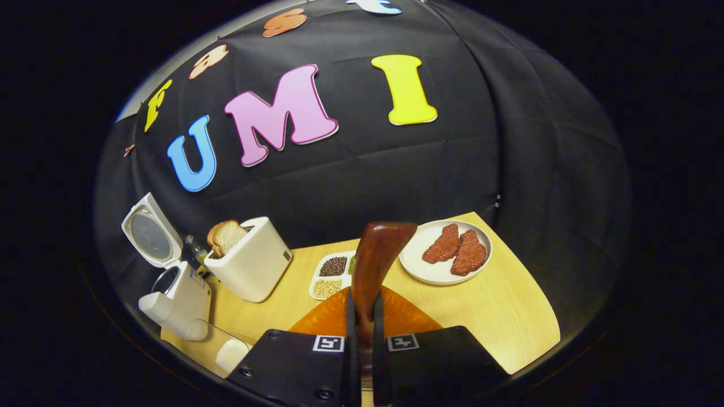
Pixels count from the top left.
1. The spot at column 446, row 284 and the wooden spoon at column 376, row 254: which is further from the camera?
The spot at column 446, row 284.
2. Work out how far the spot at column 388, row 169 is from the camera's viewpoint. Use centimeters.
~55.9 cm.
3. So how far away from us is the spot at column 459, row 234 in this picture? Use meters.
~0.378 m.
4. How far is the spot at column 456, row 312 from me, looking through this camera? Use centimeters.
~22.0 cm.
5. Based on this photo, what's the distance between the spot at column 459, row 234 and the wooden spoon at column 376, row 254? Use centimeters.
~36.3 cm.
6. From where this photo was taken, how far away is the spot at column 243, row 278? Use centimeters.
~31.3 cm.
